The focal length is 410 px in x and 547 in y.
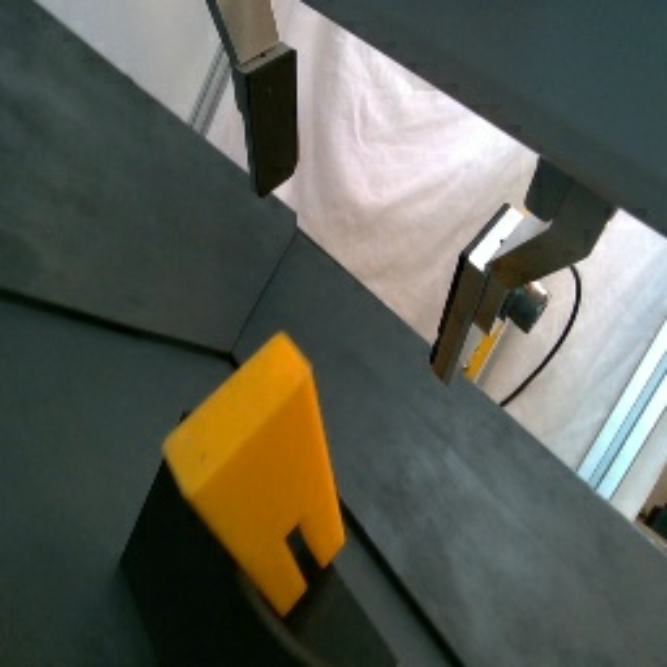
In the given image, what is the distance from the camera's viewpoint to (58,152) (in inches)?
14.25

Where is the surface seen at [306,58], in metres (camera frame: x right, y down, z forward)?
(-0.038, -0.403, 0.785)

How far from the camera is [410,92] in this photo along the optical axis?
2.207 feet

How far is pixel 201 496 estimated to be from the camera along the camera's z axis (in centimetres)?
13.4

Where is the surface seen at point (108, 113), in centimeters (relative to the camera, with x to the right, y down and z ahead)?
(-21.9, -16.8, 40.7)

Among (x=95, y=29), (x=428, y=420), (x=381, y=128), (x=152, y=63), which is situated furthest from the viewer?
(x=152, y=63)

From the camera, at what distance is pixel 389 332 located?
1.734ft

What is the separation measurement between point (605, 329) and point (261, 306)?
1.447 ft

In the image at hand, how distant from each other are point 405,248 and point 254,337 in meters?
0.259

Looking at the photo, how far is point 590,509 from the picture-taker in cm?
39.5

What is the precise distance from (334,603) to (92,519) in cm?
14.6

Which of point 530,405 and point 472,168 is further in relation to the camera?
point 472,168

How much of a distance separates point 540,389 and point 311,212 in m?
0.421

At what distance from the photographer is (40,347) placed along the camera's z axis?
307mm

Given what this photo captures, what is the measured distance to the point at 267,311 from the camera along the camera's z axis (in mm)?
554

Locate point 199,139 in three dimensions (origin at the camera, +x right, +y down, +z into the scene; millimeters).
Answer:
(-158, -185, 508)

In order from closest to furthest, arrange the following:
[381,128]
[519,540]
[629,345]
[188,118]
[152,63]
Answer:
[519,540] < [629,345] < [381,128] < [152,63] < [188,118]

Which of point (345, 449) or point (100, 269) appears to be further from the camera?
point (345, 449)

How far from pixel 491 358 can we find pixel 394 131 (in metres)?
0.318

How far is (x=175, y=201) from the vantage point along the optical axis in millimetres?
465

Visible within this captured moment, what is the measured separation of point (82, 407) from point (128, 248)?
6.37 inches

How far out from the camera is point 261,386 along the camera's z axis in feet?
0.480

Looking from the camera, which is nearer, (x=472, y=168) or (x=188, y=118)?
(x=472, y=168)
